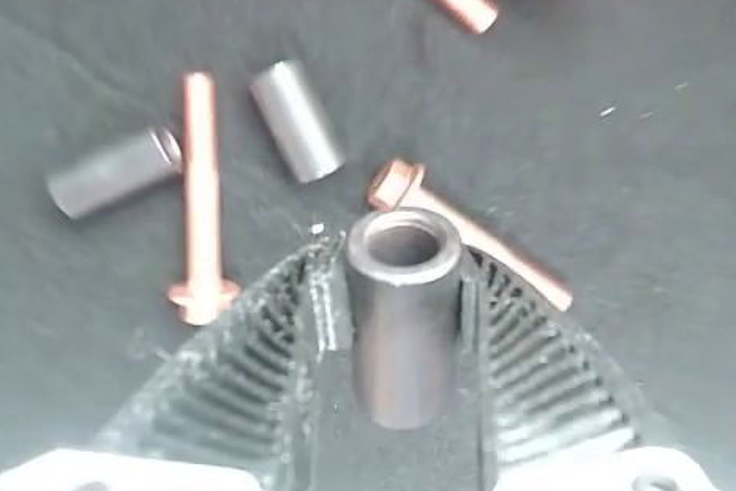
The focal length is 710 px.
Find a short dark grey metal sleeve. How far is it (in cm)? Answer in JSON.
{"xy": [403, 335], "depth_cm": 12.3}
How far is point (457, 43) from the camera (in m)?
0.224
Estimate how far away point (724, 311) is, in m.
0.250
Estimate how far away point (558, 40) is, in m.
0.227
